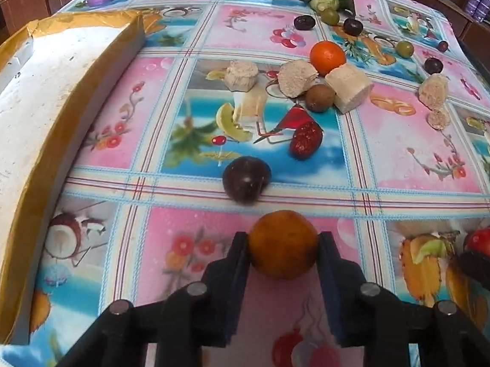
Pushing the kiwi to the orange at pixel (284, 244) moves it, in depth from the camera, closer
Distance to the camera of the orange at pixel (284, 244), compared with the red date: closer.
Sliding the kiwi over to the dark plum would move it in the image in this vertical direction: down.
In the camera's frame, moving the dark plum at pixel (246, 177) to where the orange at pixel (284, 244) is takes 2.0cm to the right, 2.6cm down and 3.5cm back.
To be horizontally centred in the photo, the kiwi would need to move left.
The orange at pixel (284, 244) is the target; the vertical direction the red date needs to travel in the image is down.
